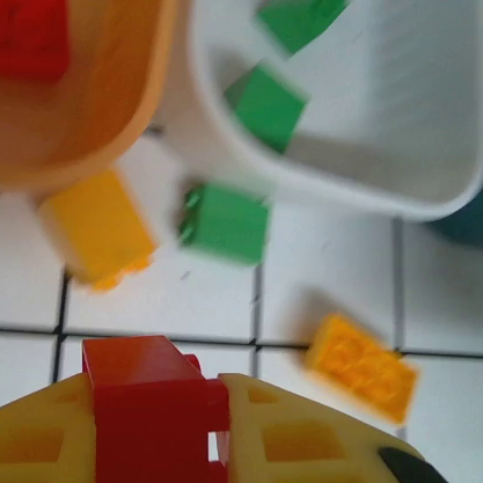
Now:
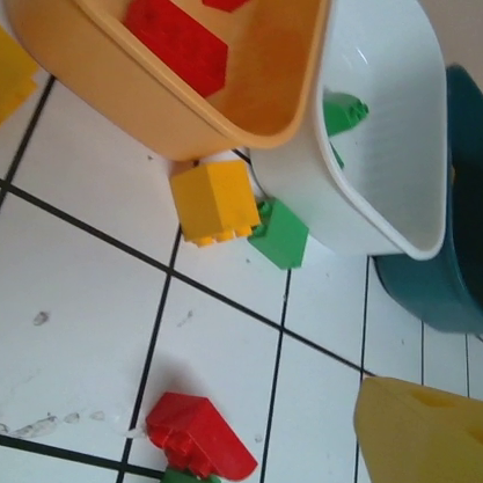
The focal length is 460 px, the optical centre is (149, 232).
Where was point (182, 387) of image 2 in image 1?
hidden
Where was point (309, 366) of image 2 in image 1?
[309, 378]
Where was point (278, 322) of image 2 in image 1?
[247, 338]
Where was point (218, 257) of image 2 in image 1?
[135, 288]
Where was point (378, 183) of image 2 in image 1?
[393, 88]
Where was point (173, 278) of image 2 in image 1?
[67, 339]
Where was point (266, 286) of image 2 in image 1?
[224, 297]
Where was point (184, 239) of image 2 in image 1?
[77, 284]
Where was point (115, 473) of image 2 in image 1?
out of view
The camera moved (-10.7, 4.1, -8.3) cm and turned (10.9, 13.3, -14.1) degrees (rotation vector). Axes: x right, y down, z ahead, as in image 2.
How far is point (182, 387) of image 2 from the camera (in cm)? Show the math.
Match in image 1: hidden, so can't triangulate
Depth ≈ 24.4 cm
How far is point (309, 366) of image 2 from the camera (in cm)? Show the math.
Match in image 1: (309, 378)
Lens distortion: small
With the camera's turn undone = (309, 378) rotated by (-10.9, -13.3, 14.1) degrees = (154, 496)
Shift in x = 154 − 309 = -155 px
Pixels from centre = 154 − 149 = 5 px
Depth = (focal length × move right − pixels from centre × move ahead) ÷ shift = (460 × (-10.7) − 5 × (-8.3)) ÷ (-155) = (-4922 − (-41.5)) ÷ (-155) = -4880.5 ÷ (-155) = 31.5 cm
